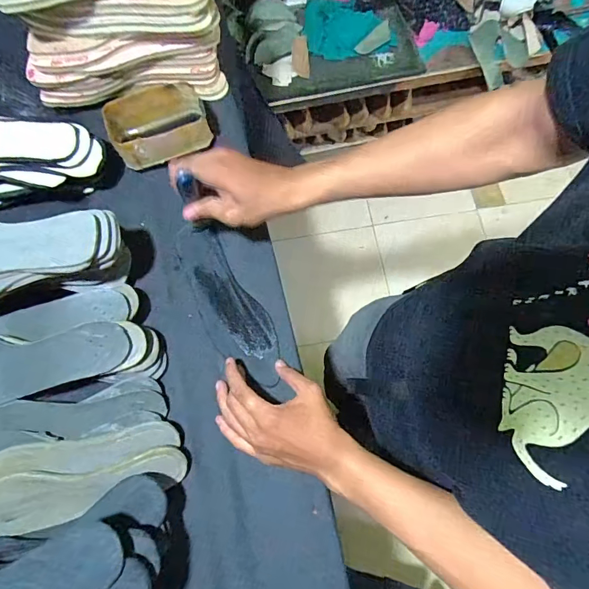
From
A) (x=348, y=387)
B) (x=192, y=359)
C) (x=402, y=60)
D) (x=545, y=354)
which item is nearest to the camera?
(x=545, y=354)

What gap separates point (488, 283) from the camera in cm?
35.8

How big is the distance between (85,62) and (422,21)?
2.757 ft

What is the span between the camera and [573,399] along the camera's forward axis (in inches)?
9.02

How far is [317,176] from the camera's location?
17.05 inches

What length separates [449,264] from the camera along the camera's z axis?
5.119ft

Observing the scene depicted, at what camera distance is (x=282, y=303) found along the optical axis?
530 millimetres

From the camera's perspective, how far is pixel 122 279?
0.494 m

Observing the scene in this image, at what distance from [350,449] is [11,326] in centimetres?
40.7

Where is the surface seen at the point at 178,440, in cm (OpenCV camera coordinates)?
(-13.1, 16.6, 45.9)

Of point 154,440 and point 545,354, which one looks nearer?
point 545,354

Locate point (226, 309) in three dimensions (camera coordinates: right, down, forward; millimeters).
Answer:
(-86, 19, 518)

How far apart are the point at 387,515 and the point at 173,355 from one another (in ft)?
0.995

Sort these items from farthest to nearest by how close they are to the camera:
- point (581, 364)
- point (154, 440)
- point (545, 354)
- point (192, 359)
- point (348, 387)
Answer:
1. point (348, 387)
2. point (192, 359)
3. point (154, 440)
4. point (545, 354)
5. point (581, 364)

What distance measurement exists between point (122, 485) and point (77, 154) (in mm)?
391

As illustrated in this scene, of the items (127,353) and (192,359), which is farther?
(192,359)

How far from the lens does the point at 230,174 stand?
0.421 m

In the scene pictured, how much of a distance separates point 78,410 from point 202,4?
49.9 centimetres

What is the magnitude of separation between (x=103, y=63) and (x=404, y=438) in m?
0.591

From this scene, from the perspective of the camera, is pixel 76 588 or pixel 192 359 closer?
pixel 76 588

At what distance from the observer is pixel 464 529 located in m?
0.346

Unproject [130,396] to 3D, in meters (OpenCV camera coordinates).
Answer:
(-0.186, 0.116, 0.458)

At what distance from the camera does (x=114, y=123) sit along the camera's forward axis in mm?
545
